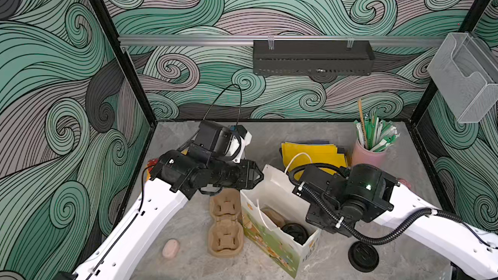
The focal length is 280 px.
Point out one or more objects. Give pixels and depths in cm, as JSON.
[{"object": "pink oval soap", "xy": [170, 248], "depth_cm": 84.8}]
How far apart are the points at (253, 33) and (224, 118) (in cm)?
41.5
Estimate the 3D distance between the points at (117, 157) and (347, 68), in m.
0.882
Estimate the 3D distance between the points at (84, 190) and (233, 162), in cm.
54.1
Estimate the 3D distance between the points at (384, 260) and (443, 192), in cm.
41.2
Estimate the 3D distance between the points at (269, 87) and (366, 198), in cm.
80.2
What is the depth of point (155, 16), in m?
0.919
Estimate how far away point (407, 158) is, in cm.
110.8
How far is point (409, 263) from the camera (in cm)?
84.3
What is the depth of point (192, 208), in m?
0.961
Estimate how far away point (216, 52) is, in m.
1.027
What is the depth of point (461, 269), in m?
0.469
